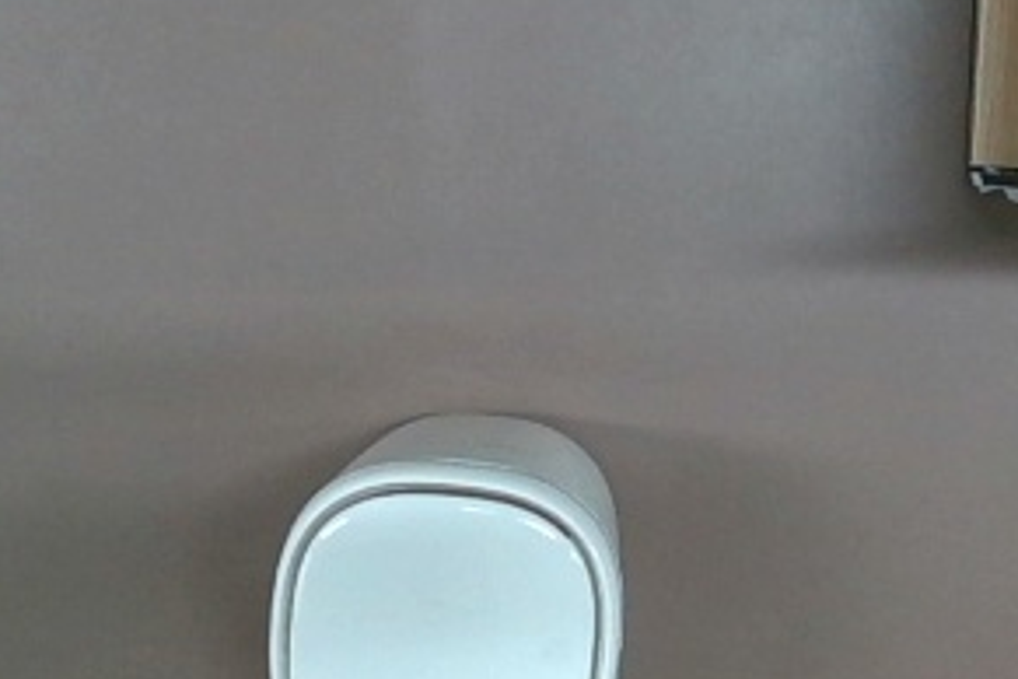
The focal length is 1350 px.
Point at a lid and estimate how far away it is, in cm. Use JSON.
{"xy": [442, 610], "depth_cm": 51.3}
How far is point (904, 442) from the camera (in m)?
0.648
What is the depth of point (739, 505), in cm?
65.0
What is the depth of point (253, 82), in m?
0.636
